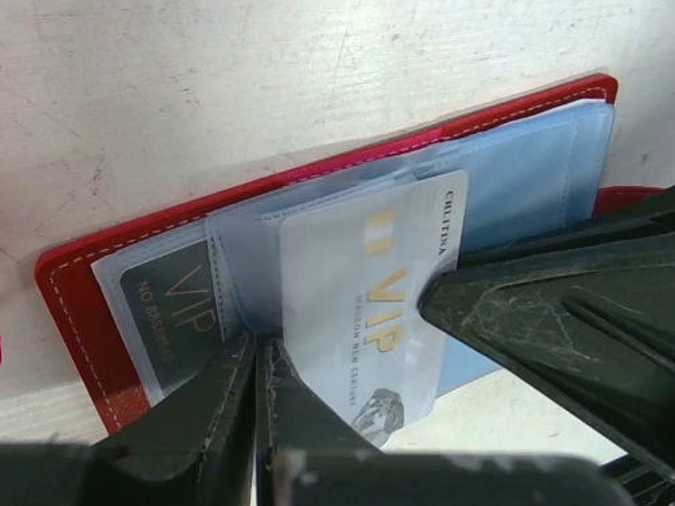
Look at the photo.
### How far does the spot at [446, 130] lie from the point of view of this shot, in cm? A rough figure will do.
15 centimetres

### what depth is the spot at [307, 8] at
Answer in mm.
119 millimetres

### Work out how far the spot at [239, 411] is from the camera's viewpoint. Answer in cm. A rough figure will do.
10 centimetres

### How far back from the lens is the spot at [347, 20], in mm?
124 millimetres

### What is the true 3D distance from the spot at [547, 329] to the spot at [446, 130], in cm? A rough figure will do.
6 centimetres

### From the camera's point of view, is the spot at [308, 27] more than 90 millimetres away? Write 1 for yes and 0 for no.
1

